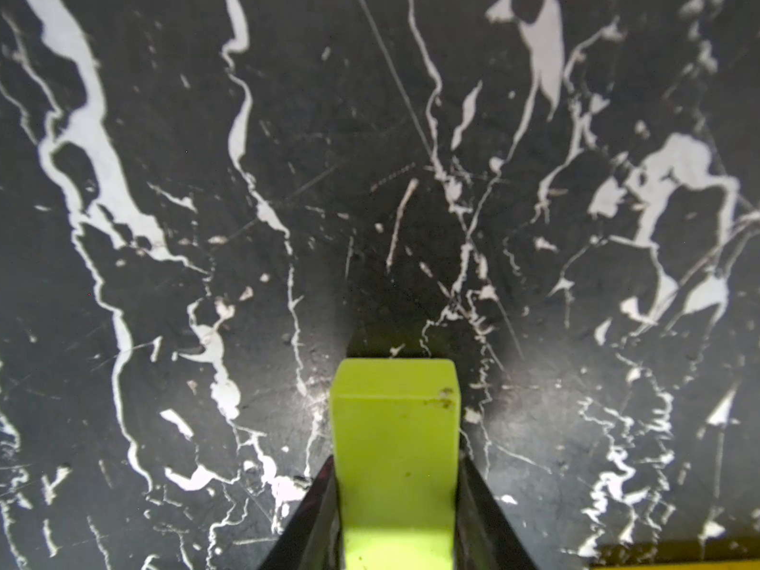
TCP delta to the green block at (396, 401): left by 0 cm, up by 4 cm and back by 1 cm
